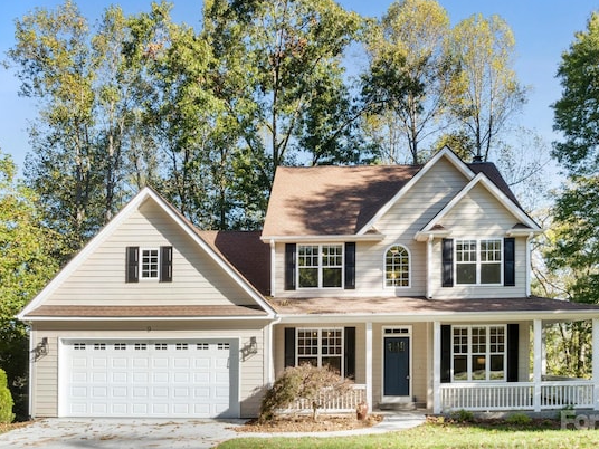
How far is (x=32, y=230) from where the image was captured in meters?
24.6

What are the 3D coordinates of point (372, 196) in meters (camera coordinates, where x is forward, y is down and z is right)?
(23.21, -0.96, 2.46)

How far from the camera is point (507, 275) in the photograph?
20.7 metres

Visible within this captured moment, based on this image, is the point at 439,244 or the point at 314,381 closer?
the point at 314,381

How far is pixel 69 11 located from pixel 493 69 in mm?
19658

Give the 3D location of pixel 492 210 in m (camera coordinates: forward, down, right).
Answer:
(20.72, -0.42, 5.80)

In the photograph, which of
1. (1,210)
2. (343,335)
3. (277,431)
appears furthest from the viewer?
(1,210)

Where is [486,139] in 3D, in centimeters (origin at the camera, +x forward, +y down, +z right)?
(3286, -409, 896)

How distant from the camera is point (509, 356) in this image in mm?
20033

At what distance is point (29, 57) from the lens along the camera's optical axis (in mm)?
30951

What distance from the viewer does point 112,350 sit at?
1925 centimetres

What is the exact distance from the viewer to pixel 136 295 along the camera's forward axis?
1943 centimetres

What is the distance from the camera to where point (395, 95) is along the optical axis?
32.8m

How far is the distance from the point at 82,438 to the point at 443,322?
989 cm

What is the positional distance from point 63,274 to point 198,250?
3.77 m

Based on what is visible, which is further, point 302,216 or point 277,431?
point 302,216

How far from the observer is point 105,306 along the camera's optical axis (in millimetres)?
19387

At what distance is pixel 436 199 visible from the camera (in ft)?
69.9

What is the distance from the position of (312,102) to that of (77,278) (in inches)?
645

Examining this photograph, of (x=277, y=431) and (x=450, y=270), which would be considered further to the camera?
(x=450, y=270)

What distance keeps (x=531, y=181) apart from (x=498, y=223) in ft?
45.4

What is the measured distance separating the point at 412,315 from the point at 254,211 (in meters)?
14.6

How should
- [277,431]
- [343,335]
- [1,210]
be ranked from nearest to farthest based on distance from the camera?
[277,431] < [343,335] < [1,210]
